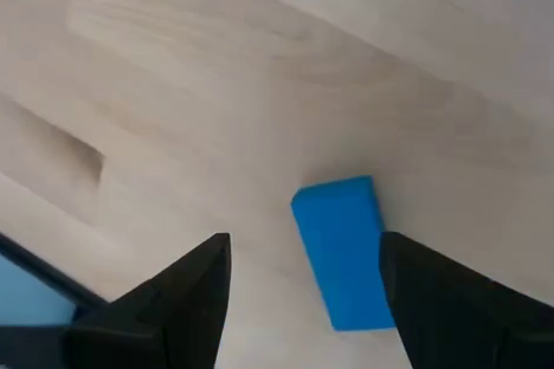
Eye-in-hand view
Input: For this frame, decide whether the end effector is aligned with the blue block to within 1 cm.
1. Yes 2. No
Output: 2.
Input: How far ahead of the fingertips, in the direction they point, is the blue block?
Output: 2.7 cm
